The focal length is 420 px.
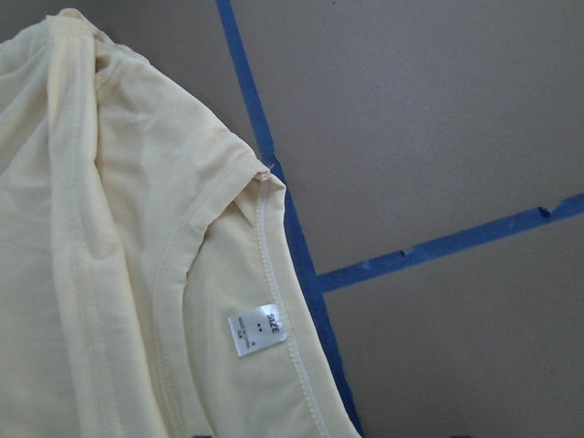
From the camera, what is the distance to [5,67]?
32.4cm

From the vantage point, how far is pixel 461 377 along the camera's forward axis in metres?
0.19

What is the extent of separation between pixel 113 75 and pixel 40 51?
2.78 inches

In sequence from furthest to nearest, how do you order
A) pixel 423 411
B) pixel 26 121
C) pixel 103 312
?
pixel 26 121 → pixel 103 312 → pixel 423 411

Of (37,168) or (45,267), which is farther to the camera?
(37,168)

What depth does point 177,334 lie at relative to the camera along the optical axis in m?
0.21

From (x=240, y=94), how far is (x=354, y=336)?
0.555 ft

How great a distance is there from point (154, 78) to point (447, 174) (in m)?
0.20

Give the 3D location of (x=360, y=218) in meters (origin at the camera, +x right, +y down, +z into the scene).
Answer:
(0.037, 0.000, 0.231)

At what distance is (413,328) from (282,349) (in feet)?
0.21

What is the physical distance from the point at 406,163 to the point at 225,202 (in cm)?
10.4

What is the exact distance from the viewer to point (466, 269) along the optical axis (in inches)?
8.31

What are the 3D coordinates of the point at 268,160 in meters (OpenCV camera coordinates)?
(-0.015, -0.035, 0.256)

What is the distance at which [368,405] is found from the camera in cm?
19.3

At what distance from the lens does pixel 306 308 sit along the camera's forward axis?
0.682ft

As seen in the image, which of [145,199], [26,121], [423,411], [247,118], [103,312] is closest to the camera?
[423,411]

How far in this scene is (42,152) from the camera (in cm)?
28.3

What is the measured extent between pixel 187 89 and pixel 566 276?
0.25 metres

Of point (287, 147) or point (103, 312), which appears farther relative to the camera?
point (287, 147)

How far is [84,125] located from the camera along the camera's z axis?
0.27 meters

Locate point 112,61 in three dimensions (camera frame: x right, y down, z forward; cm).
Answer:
(-12.2, -10.6, 28.6)

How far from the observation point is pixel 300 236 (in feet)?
0.77

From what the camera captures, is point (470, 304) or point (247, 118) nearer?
point (470, 304)
